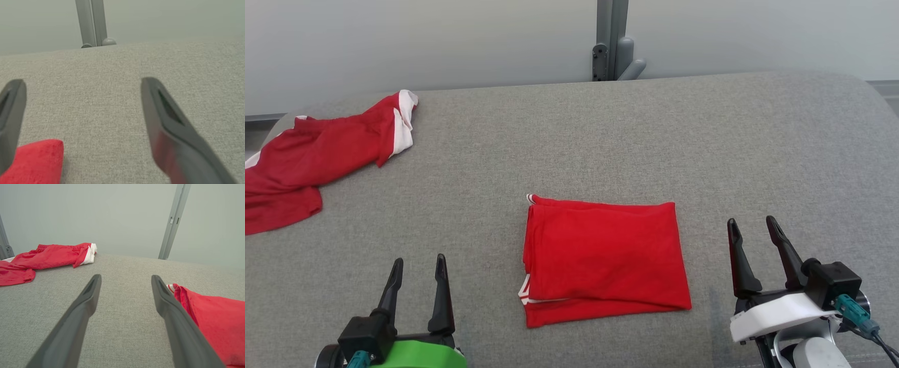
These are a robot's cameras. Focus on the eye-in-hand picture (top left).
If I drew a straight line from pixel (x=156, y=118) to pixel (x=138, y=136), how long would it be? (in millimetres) 199 mm.
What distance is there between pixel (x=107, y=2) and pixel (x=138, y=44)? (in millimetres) 321 mm.
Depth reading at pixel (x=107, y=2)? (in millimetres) 749 mm.
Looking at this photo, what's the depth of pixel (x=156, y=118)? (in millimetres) 94 mm.
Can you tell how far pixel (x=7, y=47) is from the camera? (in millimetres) 796 mm.
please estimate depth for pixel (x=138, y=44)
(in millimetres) 476 mm.
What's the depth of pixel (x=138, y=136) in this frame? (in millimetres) 290 mm.
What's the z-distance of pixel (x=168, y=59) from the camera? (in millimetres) 419 mm.
